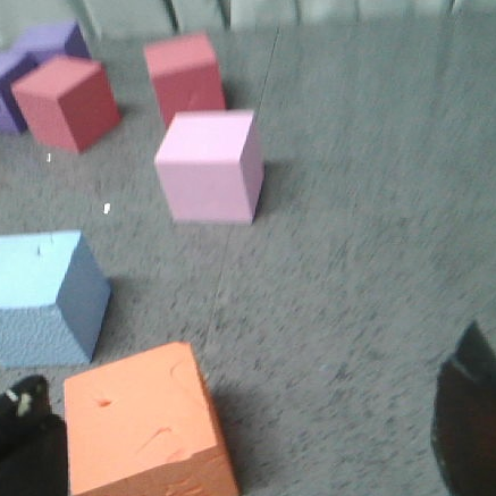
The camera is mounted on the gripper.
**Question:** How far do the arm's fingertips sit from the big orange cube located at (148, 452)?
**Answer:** 13.8 cm

